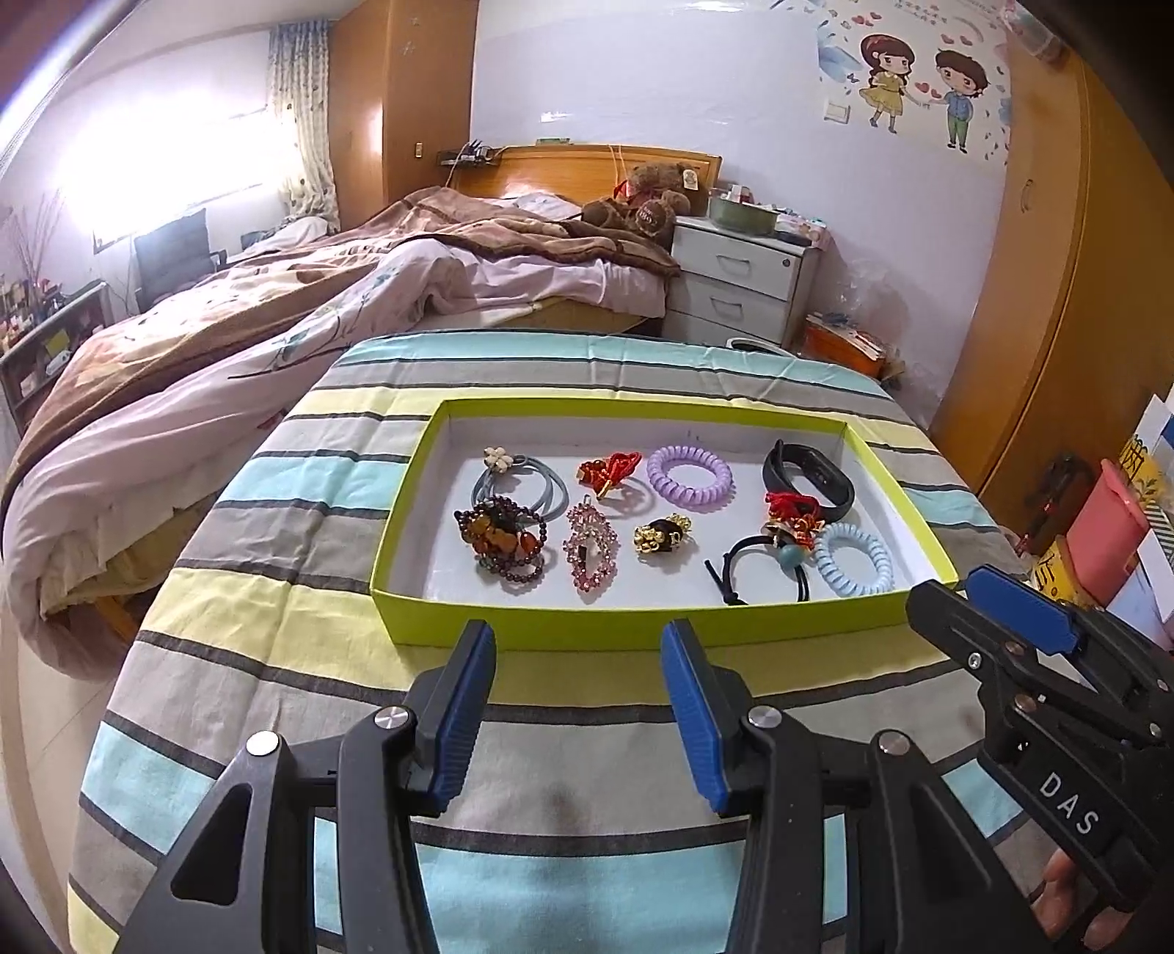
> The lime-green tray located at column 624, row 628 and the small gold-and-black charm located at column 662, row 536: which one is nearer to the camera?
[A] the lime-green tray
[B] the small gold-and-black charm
A
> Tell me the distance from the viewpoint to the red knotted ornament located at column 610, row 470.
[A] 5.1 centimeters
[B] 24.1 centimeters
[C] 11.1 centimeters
B
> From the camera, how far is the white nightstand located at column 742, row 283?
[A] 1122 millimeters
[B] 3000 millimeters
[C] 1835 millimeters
A
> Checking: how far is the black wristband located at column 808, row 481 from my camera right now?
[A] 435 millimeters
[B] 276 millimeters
B
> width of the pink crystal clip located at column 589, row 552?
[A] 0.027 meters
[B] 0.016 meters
A
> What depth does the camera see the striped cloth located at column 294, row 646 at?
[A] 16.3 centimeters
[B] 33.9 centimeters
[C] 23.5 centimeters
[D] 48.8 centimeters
A
